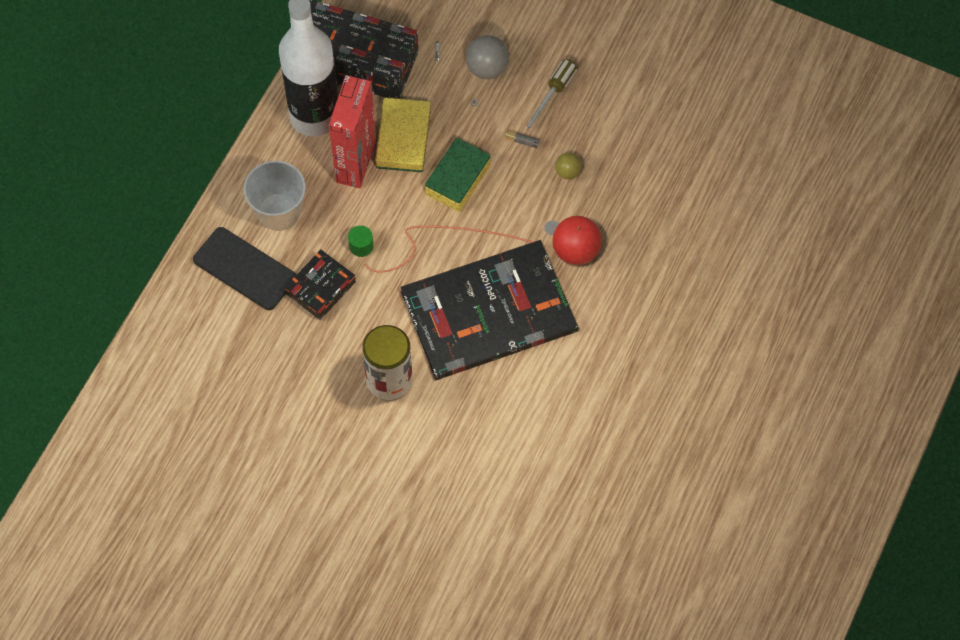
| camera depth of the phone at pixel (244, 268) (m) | 2.90 |
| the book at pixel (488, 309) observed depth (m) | 2.87 |
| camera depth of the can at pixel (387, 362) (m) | 2.72 |
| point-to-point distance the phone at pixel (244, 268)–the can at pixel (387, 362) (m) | 0.31 |
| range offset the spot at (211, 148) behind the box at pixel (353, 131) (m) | 0.94 |
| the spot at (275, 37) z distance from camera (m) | 3.85 |
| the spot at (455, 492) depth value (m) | 2.77 |
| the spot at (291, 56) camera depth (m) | 2.82 |
